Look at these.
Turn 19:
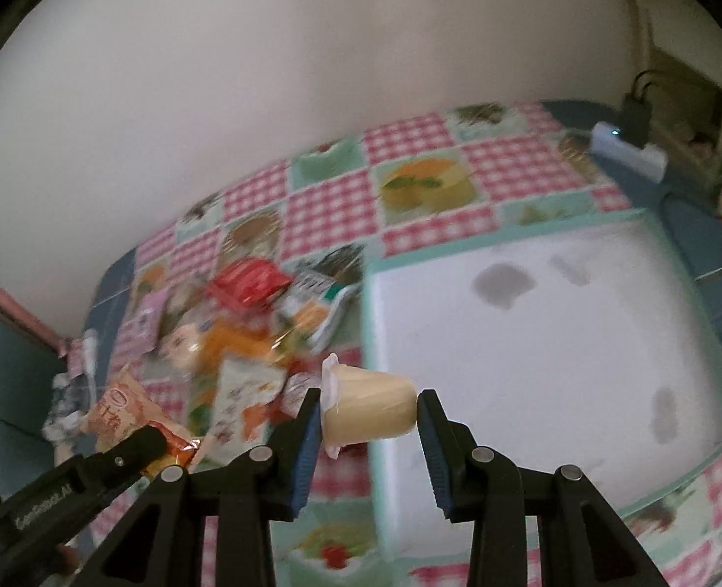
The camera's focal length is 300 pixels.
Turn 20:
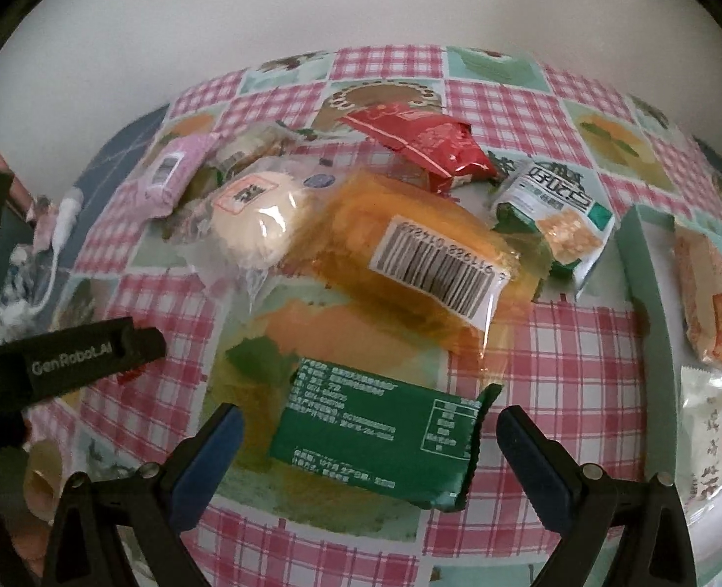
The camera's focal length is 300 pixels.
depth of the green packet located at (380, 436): 9.3 cm
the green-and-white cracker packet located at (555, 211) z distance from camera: 12.6 cm
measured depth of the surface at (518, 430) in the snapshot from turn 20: 8.2 cm
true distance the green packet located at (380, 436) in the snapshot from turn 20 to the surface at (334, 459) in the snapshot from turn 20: 1.8 cm
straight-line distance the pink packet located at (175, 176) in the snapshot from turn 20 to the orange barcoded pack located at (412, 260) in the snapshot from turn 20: 20.4 cm
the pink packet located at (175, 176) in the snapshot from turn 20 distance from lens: 19.7 cm
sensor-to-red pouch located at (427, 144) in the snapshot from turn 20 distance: 13.1 cm
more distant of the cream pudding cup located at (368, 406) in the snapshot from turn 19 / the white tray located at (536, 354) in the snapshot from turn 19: the white tray
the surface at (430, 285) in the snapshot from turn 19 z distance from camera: 25.7 cm
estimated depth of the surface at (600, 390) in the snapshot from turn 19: 16.1 cm
